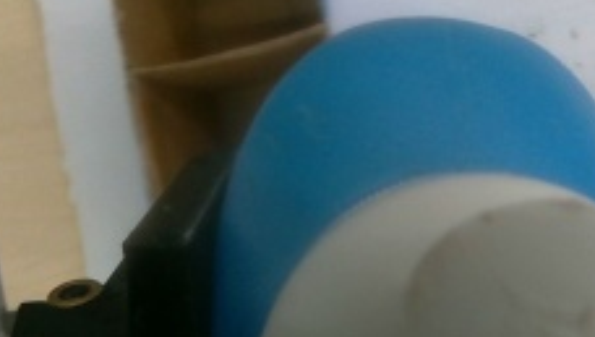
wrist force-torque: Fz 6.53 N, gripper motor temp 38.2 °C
Operator: How far is the point at (160, 84) away from the point at (225, 58), in inches? Just the number.
Robot: 1.9
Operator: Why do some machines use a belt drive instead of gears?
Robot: Belts run quieter, need no lubrication and can slip under overload, which helps protect the machine.
Operator: Range to the point at (3, 257), in inches? Just the number.
Robot: 19.1
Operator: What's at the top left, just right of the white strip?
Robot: Brown cardboard with compartments
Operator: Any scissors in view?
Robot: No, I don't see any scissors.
Operator: The point at (225, 58) is how far from the camera, in inches? Just the number.
Robot: 10.8
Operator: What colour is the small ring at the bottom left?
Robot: It's a brass or gold colour.
Operator: Calculate the distance from the point at (30, 178) to the point at (118, 1). (Unit: inches) Just the number.
Robot: 10.0
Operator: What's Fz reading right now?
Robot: 6.53 N
